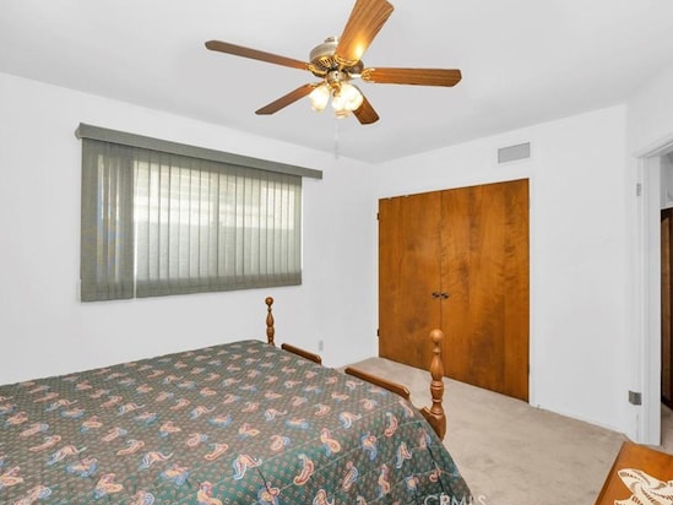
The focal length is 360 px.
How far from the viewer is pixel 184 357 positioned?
234 cm

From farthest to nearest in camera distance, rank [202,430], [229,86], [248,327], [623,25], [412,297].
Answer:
[412,297] → [248,327] → [229,86] → [623,25] → [202,430]

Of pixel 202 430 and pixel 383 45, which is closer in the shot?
pixel 202 430

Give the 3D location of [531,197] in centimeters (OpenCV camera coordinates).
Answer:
(172, -48, 305)

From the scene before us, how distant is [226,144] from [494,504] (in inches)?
128

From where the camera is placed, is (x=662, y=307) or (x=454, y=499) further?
(x=662, y=307)

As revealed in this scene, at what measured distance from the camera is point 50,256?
248 centimetres

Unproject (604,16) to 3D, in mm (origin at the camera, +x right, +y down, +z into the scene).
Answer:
(1268, -1113, 1617)

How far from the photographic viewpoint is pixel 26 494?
3.51 feet

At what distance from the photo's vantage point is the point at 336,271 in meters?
4.08

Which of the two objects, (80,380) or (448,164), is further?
(448,164)

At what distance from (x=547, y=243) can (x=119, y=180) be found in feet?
11.3

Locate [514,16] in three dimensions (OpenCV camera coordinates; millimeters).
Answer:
(839, -1110, 1635)

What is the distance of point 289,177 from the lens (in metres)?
3.64

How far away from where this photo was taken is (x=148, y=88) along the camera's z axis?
251 centimetres

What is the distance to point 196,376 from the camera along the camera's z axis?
2.00 m

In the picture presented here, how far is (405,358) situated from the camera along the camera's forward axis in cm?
418

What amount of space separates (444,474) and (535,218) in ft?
7.67

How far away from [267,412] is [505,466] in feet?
5.37

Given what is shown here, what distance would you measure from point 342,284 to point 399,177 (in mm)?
1438

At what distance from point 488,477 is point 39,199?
131 inches

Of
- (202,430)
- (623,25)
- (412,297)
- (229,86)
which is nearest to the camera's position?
(202,430)

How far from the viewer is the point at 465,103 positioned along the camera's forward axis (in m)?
2.62
